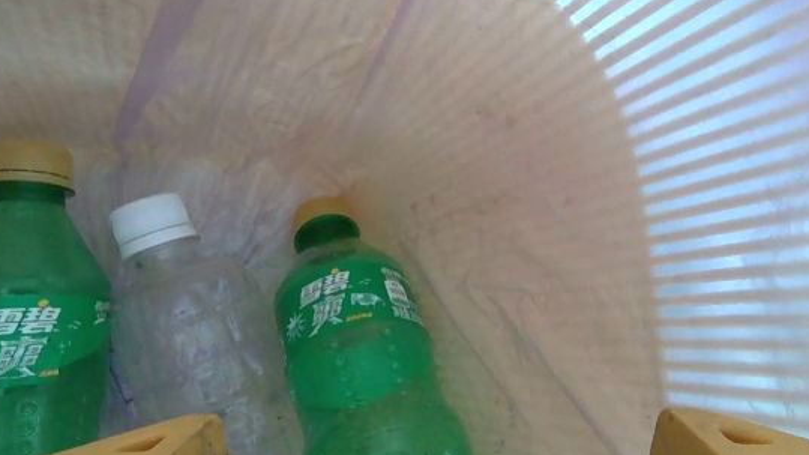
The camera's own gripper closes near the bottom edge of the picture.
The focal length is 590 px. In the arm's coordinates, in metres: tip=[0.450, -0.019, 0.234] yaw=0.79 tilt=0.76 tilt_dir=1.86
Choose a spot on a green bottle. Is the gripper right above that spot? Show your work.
Green bottle: pixel (359, 371)
Going straight down, the gripper lands at: (270, 384)
Offset right in the picture ≈ 0.024 m
Offset up in the picture ≈ 0.006 m
Picture right, in the arm's axes = (cos(yaw), sin(yaw)) = (cos(0.79), sin(0.79)) = (0.704, 0.710)
Picture up, in the arm's axes = (-sin(yaw), cos(yaw)) = (-0.710, 0.704)
Move = offset right · picture right + offset up · picture up = 0.024 · (0.704, 0.710) + 0.006 · (-0.710, 0.704) = (0.013, 0.021) m
Target = tip + move = (0.450, -0.019) + (0.013, 0.021) = (0.463, 0.002) m
Distance to move = √(0.013² + 0.021²) = 0.025 m
Lined up (within 0.02 m)? 0.025 ≥ 0.02, so no
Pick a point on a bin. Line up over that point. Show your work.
Bin: pixel (554, 159)
Going straight down, the gripper lands at: (270, 384)
Offset right in the picture ≈ 0.065 m
Offset up in the picture ≈ 0.070 m
Picture right, in the arm's axes = (cos(yaw), sin(yaw)) = (cos(0.79), sin(0.79)) = (0.704, 0.710)
Picture up, in the arm's axes = (-sin(yaw), cos(yaw)) = (-0.710, 0.704)
Move = offset right · picture right + offset up · picture up = 0.065 · (0.704, 0.710) + 0.070 · (-0.710, 0.704) = (-0.004, 0.095) m
Target = tip + move = (0.450, -0.019) + (-0.004, 0.095) = (0.446, 0.076) m
Distance to move = √((-0.004)² + 0.095²) = 0.095 m
Lined up before the move (within 0.02 m)? 0.095 ≥ 0.02, so no
